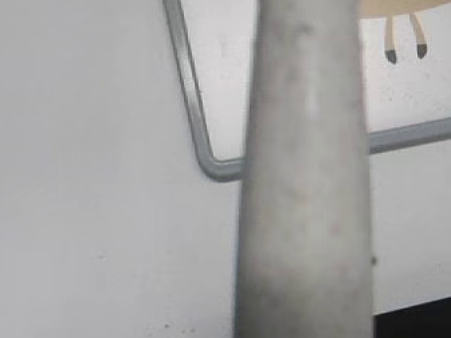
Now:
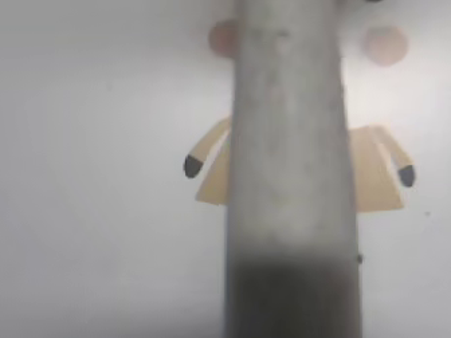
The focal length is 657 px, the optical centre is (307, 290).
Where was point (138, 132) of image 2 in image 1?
out of view
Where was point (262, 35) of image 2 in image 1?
moved
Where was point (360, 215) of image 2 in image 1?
[438, 9]
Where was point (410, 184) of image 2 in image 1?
out of view
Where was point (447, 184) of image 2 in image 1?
out of view
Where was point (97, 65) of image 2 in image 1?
out of view
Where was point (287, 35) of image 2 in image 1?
moved
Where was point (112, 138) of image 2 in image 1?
out of view
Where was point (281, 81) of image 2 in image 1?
moved
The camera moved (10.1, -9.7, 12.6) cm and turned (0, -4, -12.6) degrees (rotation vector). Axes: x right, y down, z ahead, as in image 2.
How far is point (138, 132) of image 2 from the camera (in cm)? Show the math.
Match in image 1: out of view, so can't triangulate
Estimated depth ≈ 19.3 cm
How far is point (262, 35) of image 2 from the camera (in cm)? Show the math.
Match in image 1: it moved, so can't triangulate
Estimated depth ≈ 8.1 cm
